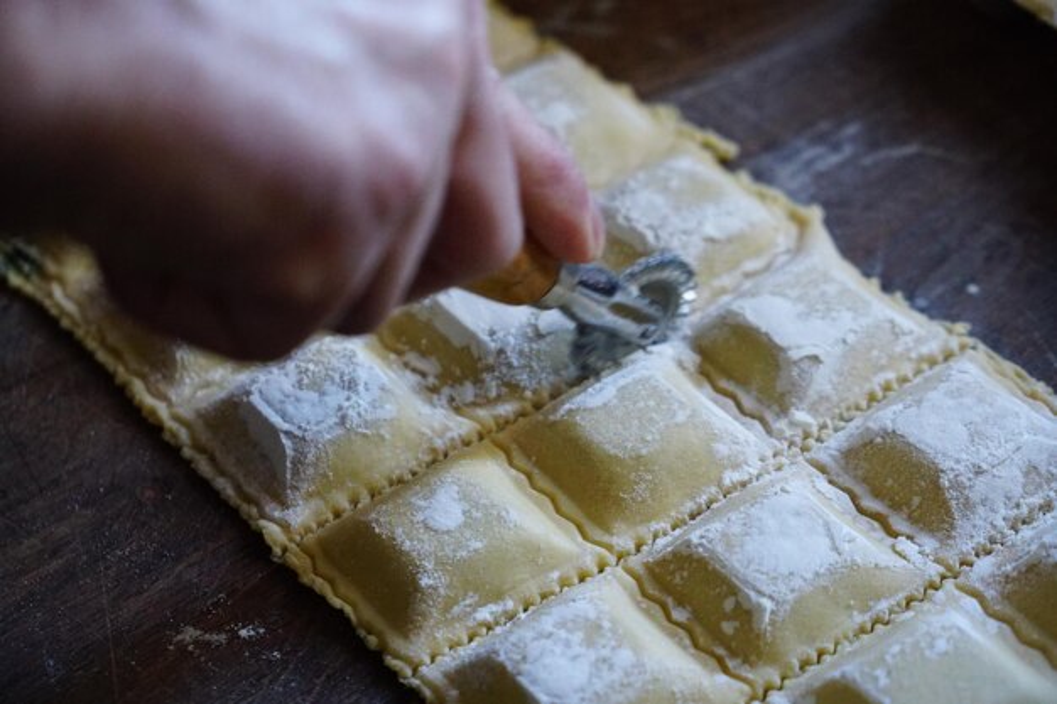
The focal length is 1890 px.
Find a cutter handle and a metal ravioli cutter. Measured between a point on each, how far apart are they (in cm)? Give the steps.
Cutter handle: at (520, 277), depth ≈ 37.3 cm
Metal ravioli cutter: at (600, 299), depth ≈ 40.1 cm
Gap in the image plane ≈ 1.7 cm
Depth gap = 40.1 − 37.3 = 2.8 cm
Straight-line distance = √(gap in the image plane² + depth gap²) = √(1.7² + 2.8²) = 3.3 cm
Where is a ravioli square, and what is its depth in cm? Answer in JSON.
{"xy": [448, 554], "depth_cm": 38.9}
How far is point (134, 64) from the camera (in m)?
0.29
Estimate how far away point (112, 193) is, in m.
0.29
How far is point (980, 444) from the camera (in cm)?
40.0
